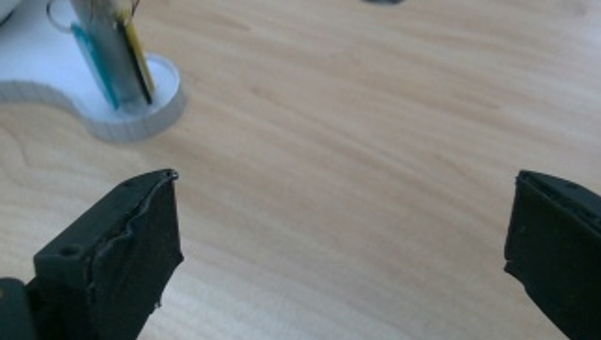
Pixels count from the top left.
lens-to-surface at (546, 227) distance (millimeters): 82
camera range to the surface at (123, 311) (millimeters): 73
distance camera to the surface at (495, 138) (millimeters): 231
farther one between the surface at (335, 307) and the surface at (438, 207): surface at (438, 207)
